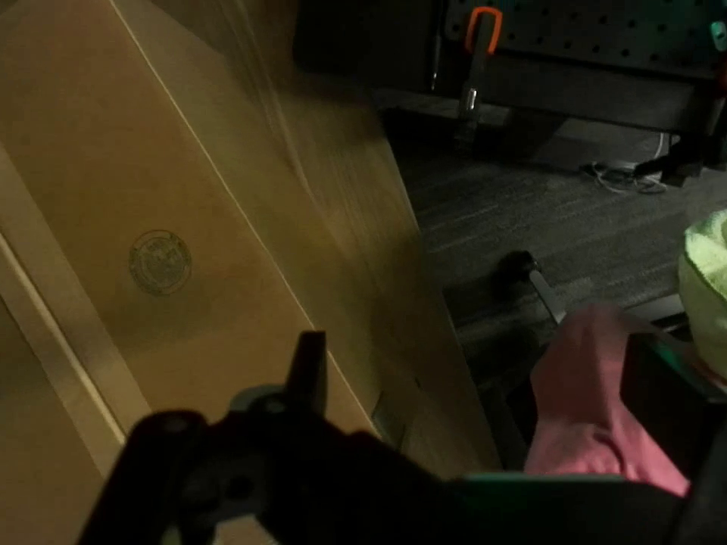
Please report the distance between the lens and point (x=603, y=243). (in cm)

134

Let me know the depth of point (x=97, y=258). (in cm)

44

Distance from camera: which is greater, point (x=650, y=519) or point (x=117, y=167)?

point (x=117, y=167)

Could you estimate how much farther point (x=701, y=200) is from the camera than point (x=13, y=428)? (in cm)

84

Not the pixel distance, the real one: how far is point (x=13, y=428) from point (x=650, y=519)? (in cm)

51

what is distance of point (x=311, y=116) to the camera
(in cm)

67

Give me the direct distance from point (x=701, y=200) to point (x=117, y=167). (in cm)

132

